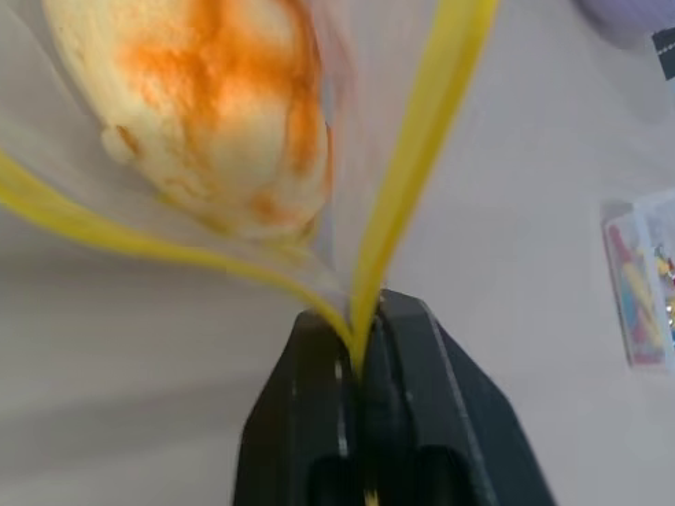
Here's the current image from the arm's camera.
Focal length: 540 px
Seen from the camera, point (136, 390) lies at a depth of 10.7 cm.
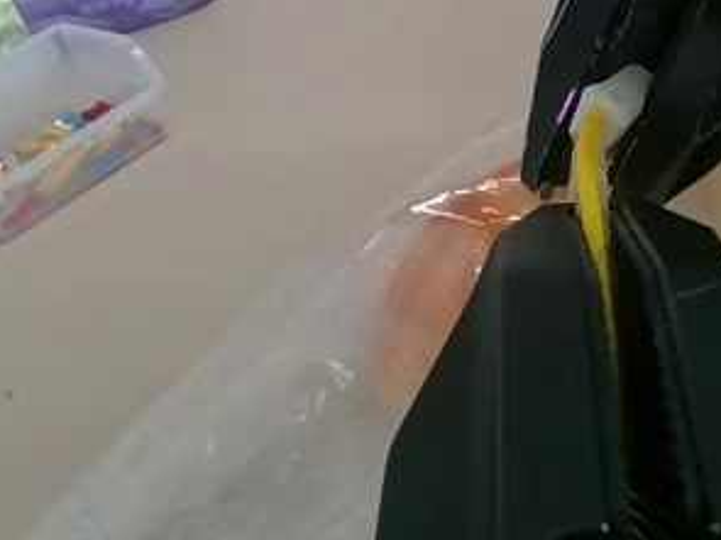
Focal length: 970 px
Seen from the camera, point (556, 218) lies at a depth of 8.9 cm.
